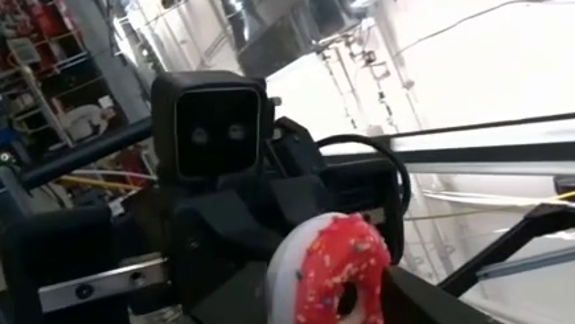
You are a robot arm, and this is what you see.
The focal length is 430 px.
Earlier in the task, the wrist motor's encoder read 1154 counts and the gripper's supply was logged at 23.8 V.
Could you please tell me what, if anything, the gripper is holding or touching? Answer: The gripper appears to be holding a toy-like donut with red icing and sprinkles.
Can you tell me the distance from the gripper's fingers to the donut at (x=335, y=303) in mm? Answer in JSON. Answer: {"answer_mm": 5}
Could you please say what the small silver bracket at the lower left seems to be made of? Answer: Metal
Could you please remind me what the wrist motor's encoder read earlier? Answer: 1154 counts
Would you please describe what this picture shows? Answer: A tilted view shows a black robotic device with a camera-like module behind a red-iced, sprinkled donut, in a cluttered indoor workspace with white walls.
